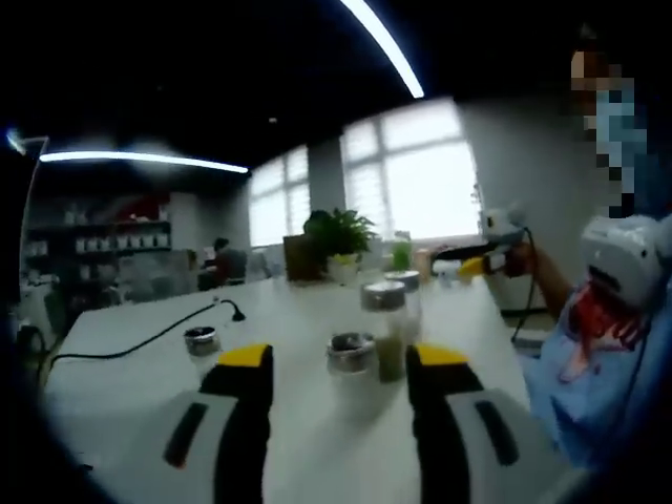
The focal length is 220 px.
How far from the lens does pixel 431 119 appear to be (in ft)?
7.307

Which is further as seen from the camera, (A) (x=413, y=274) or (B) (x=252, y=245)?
(B) (x=252, y=245)

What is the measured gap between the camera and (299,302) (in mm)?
687

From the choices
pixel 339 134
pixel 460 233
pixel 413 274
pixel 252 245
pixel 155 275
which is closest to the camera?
pixel 413 274

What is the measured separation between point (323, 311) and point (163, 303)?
27.28 inches

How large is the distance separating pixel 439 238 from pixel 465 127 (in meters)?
1.407

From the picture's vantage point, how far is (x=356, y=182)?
2897 mm

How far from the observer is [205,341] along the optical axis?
190 millimetres

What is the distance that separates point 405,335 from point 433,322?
18.8 cm

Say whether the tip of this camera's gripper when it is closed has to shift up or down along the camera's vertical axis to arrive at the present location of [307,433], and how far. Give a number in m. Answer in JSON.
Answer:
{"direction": "down", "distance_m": 0.121}

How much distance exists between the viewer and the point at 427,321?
0.414m

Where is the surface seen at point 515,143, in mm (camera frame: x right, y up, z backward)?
(1958, 1200, -1686)

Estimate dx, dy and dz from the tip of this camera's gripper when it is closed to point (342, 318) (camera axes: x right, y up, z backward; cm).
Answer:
(0.4, -11.5, -38.0)

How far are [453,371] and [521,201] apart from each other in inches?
101.84

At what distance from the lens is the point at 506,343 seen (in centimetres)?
24.4

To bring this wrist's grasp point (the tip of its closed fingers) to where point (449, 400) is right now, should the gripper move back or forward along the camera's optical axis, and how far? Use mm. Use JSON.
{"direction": "back", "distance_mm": 65}

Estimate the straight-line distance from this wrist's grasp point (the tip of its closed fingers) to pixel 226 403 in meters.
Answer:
0.081

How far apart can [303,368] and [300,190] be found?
11.288 ft

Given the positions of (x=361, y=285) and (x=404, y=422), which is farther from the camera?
(x=361, y=285)

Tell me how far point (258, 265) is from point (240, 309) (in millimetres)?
1571

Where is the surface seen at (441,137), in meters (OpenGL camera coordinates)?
(1.193, 1.349, -2.197)

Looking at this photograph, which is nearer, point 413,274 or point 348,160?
point 413,274

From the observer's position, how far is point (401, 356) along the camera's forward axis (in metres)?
0.242

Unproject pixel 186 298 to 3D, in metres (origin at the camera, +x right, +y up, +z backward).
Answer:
(-0.694, -0.220, -0.778)

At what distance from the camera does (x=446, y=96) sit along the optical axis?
2.043 m

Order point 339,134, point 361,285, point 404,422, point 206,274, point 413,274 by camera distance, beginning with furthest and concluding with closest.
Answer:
1. point 339,134
2. point 206,274
3. point 361,285
4. point 413,274
5. point 404,422

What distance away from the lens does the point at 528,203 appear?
66.73 inches
